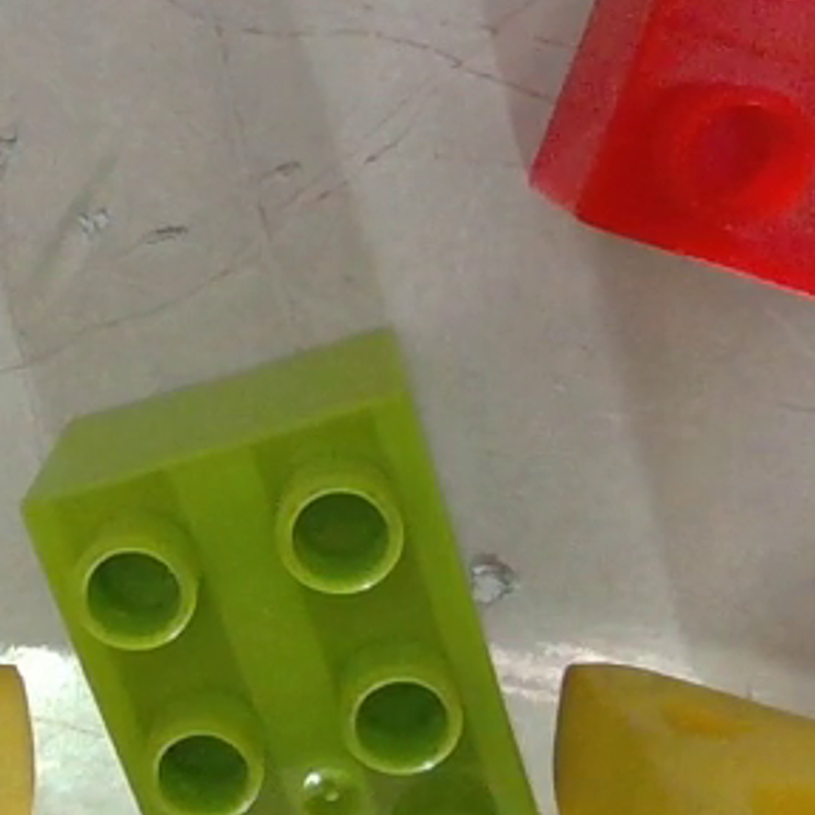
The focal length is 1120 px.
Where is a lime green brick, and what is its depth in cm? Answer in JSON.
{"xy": [245, 543], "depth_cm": 8.6}
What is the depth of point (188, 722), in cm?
8.6
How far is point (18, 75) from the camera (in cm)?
9.7
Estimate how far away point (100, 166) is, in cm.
9.8
